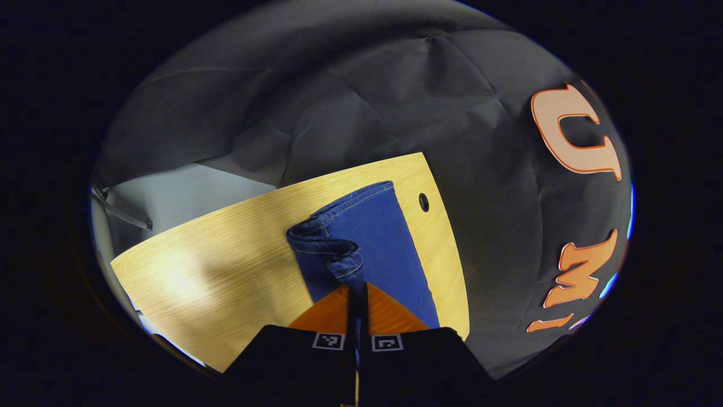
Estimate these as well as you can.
**Depth estimate for the spot at 435,137, please. Measure in centimeters. A rough figure will do. Just the number.**
54

**Which lies at a shorter distance from the camera: the spot at 336,147 or the spot at 399,186?**
spot at 399,186

**Which sits closer to the camera, the spot at 265,115 or the spot at 382,79, in this frame?**
spot at 382,79

